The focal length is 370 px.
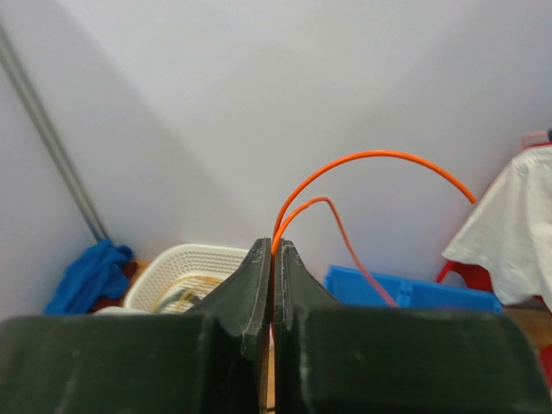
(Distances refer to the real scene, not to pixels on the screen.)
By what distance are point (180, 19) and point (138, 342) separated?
26.39 inches

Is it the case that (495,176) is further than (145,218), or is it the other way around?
(145,218)

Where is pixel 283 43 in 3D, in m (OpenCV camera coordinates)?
(0.011, -0.257, 0.579)

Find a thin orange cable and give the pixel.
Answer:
[374,153]

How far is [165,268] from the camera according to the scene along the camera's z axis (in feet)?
2.980

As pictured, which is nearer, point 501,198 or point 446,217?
point 501,198

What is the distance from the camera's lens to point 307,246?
2.680 feet

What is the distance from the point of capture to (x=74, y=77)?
2.404 ft

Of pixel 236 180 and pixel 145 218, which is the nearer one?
pixel 236 180

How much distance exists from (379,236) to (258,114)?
1.103 feet

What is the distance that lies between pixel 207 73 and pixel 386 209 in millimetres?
408

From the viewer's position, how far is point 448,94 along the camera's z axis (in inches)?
21.74

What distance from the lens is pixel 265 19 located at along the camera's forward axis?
56.6 cm

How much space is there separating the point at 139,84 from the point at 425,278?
2.260ft

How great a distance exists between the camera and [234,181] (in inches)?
30.27

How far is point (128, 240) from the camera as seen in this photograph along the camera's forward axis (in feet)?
3.286

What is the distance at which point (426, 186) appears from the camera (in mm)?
649

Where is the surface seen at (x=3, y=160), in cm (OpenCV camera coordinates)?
(-56.7, -9.8, 75.6)
